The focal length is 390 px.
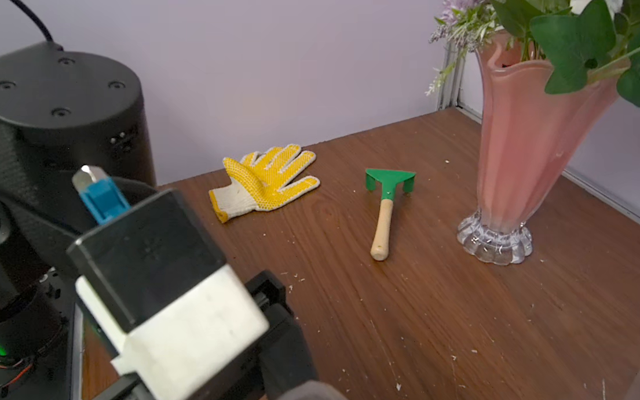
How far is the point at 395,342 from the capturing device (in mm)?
405

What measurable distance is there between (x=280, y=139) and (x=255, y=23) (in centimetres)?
19.3

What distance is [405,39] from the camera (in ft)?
2.547

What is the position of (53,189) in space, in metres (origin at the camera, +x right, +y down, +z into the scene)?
(-0.113, -0.004, 0.166)

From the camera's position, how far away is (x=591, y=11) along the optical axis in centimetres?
29.7

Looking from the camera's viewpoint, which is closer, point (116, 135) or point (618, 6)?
point (116, 135)

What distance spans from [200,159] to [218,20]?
8.50 inches

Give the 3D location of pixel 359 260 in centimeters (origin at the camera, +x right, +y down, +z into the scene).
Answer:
(5.2, 7.5, 50.5)

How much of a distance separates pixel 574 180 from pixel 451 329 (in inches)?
15.24

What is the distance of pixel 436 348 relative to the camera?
1.309 ft

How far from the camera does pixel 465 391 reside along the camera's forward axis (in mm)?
361

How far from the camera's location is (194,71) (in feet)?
2.124

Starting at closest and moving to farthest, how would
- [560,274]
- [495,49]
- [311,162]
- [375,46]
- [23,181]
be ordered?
[23,181]
[495,49]
[560,274]
[311,162]
[375,46]

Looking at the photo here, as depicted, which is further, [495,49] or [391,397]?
[495,49]

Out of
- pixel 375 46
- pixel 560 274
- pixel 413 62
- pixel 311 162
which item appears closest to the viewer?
pixel 560 274

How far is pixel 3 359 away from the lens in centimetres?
38.3

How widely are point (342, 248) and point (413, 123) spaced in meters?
0.374

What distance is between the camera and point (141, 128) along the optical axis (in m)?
0.185

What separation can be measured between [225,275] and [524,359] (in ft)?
1.248

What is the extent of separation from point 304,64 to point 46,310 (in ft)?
1.728

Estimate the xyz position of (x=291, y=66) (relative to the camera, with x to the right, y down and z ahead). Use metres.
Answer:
(-0.050, -0.213, 0.710)

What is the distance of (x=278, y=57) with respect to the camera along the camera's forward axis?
2.269 feet

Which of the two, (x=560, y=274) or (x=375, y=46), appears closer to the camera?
(x=560, y=274)
